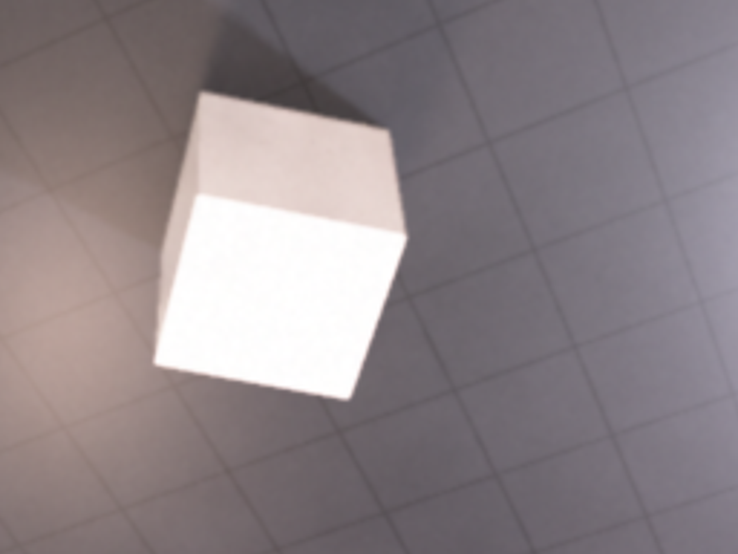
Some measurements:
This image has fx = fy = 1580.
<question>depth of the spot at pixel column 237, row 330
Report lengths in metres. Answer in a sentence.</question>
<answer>The spot at pixel column 237, row 330 sits 0.426 m from the camera.</answer>
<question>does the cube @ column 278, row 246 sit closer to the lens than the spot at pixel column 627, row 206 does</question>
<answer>Yep</answer>
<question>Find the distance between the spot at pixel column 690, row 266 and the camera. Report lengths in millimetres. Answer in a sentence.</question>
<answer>From where the picture was taken, the spot at pixel column 690, row 266 is about 493 mm away.</answer>
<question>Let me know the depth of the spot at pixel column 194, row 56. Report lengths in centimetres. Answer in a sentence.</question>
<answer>The estimated depth of the spot at pixel column 194, row 56 from the camera is 44.0 cm.</answer>
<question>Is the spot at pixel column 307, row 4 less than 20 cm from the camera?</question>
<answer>Nope</answer>
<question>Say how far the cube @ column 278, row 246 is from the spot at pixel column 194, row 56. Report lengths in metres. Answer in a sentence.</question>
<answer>Measured point to point, the cube @ column 278, row 246 and the spot at pixel column 194, row 56 are 0.065 m apart.</answer>
